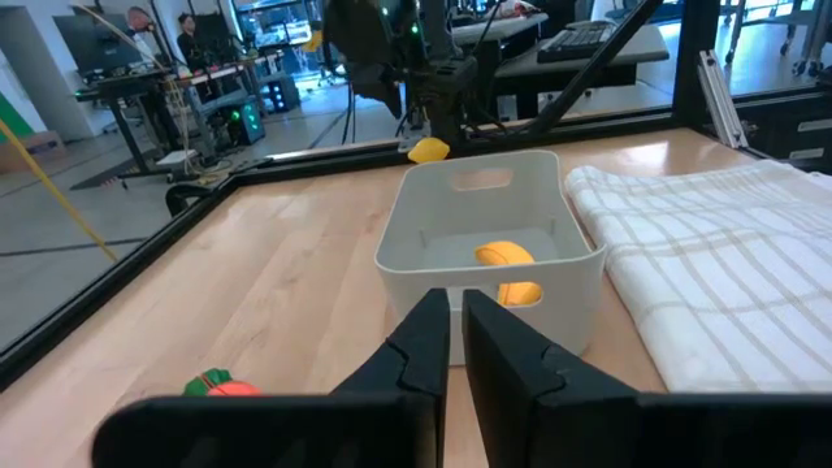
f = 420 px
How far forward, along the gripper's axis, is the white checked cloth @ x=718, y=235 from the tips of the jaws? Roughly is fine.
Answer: Roughly 21 cm
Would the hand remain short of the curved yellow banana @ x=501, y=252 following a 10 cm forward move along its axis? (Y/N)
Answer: Y
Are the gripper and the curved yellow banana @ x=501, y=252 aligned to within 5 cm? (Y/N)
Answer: N
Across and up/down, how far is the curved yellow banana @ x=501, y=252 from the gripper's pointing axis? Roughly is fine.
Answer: Right 5 cm, then down 7 cm
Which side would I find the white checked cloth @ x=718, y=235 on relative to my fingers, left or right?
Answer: Right
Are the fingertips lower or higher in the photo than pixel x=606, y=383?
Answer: Higher
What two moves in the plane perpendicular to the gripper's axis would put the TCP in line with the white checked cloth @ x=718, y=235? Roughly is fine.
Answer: Right 22 cm, then down 6 cm
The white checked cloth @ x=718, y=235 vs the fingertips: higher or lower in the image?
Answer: Higher
